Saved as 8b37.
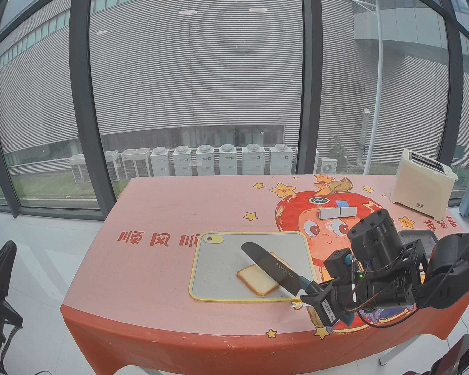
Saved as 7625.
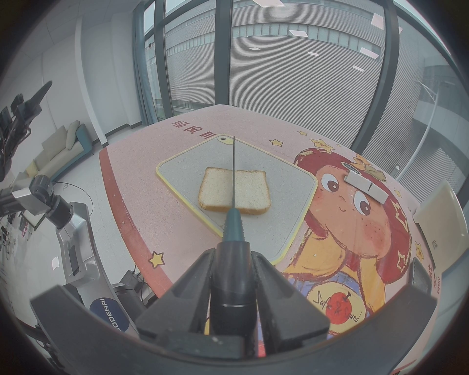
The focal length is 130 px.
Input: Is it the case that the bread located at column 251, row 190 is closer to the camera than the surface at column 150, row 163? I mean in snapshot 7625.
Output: yep
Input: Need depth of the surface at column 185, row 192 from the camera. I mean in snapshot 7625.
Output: 18.4 centimetres
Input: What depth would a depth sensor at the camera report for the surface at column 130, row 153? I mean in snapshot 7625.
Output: 25.9 centimetres
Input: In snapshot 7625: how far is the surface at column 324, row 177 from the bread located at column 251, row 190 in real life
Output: 17.3 centimetres
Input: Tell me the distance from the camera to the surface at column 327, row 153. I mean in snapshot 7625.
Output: 30.0 centimetres
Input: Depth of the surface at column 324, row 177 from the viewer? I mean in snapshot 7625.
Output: 22.9 centimetres
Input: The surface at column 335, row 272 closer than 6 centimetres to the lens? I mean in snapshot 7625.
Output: nope
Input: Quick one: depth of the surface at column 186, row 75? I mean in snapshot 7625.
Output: 142.6 centimetres
